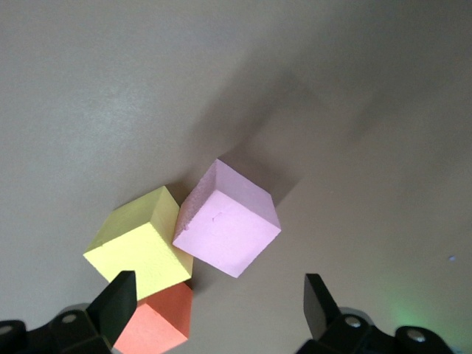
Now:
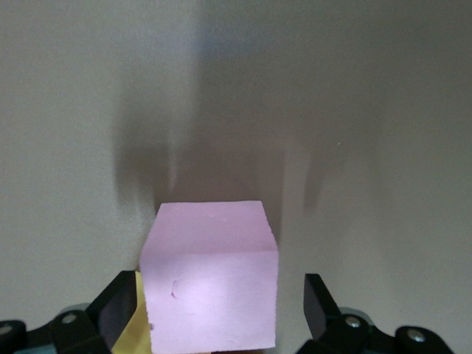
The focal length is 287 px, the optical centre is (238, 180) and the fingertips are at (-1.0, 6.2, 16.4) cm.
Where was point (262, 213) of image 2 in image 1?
[271, 202]
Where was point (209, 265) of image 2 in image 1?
[244, 215]
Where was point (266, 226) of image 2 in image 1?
[274, 212]
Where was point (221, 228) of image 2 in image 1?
[252, 198]
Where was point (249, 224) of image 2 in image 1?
[266, 205]
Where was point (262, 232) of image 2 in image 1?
[273, 214]
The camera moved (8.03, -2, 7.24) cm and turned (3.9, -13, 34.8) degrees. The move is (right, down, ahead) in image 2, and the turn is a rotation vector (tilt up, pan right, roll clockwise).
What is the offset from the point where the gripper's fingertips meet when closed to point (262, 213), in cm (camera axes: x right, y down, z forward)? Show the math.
Match in image 1: (271, 202)
Lens distortion: small
Without the rotation = (271, 202) rotated by (-3.9, 13, -34.8) degrees = (349, 178)
Disparity in x = 349 − 262 = 87 px
Pixels from centre = 349 − 238 = 111 px
Depth = (focal length × move right − pixels from centre × move ahead) ÷ disparity = (287 × 8.03 − 111 × 7.24) ÷ 87 = (2304.61 − 803.64) ÷ 87 = 1500.97 ÷ 87 = 17.3 cm
Right of the camera = (x − centre x) × depth ÷ focal length = (262 − 238) × 17.3 ÷ 287 = 1.4 cm
Down from the camera = (y − centre y) × depth ÷ focal length = (213 − 180) × 17.3 ÷ 287 = 2.0 cm
From the fingertips = (right, down, depth) − fingertips = (1.4, 2.0, 17.3) − (-1.0, 6.2, 16.4) = (2.4, -4.2, 0.9) cm
Between the fingers? no
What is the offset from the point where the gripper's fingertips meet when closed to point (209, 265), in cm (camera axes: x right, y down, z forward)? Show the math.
Match in image 1: (244, 215)
Lens distortion: small
Without the rotation = (244, 215) rotated by (-3.9, 13, -34.8) degrees = (333, 206)
Disparity in x = 333 − 209 = 124 px
Pixels from centre = 333 − 238 = 95 px
Depth = (focal length × move right − pixels from centre × move ahead) ÷ disparity = (287 × 8.03 − 95 × 7.24) ÷ 124 = (2304.61 − 687.8) ÷ 124 = 1616.81 ÷ 124 = 13.0 cm
Right of the camera = (x − centre x) × depth ÷ focal length = (209 − 238) × 13.0 ÷ 287 = -1.3 cm
Down from the camera = (y − centre y) × depth ÷ focal length = (265 − 180) × 13.0 ÷ 287 = 3.9 cm
From the fingertips = (right, down, depth) − fingertips = (-1.3, 3.9, 13.0) − (-1.0, 6.2, 16.4) = (-0.3, -2.3, -3.4) cm
Between the fingers? no
